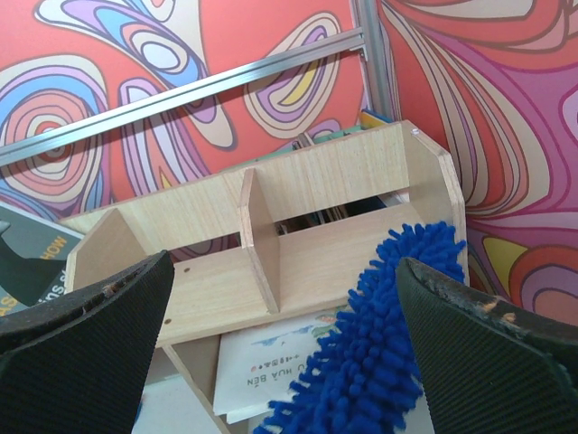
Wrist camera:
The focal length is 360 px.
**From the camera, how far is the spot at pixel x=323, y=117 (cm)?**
73.5 centimeters.

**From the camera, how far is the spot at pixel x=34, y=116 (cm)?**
64.6 centimeters.

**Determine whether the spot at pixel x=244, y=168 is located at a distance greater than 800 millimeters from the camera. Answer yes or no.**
No.

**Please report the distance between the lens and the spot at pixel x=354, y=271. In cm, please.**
38.8 centimeters.

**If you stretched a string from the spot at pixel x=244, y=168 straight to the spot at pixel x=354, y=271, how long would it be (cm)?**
17.8 centimeters.

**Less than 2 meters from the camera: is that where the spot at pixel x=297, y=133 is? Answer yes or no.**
Yes.

